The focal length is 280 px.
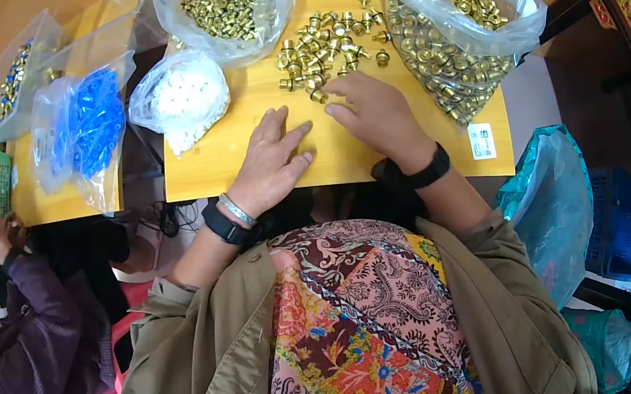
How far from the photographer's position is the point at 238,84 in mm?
414

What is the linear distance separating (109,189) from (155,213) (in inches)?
19.90

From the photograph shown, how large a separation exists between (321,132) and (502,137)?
31.5 centimetres

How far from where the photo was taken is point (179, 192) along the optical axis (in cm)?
42.1

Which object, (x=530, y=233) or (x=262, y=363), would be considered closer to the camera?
(x=262, y=363)

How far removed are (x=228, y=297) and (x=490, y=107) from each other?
1.593ft

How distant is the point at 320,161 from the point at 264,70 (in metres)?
0.177

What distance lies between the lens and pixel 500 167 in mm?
398

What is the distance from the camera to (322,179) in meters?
0.404

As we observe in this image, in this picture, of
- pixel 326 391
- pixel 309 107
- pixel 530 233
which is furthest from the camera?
pixel 530 233

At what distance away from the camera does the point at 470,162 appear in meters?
0.401

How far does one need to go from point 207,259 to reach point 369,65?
0.373m

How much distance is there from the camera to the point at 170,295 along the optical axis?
0.952 feet

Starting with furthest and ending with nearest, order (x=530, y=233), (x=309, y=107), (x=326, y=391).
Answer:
(x=530, y=233) > (x=309, y=107) > (x=326, y=391)

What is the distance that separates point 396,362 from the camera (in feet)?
0.523

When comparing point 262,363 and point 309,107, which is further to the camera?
point 309,107

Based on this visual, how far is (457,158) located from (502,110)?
146 mm

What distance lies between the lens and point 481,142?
1.315ft

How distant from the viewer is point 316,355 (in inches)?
6.74

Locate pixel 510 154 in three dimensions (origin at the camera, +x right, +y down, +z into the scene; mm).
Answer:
(340, -82, 398)

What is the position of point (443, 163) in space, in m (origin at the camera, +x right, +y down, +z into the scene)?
(0.154, -0.043, 0.309)

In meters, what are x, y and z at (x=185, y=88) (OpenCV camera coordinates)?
(-0.191, -0.167, 0.362)
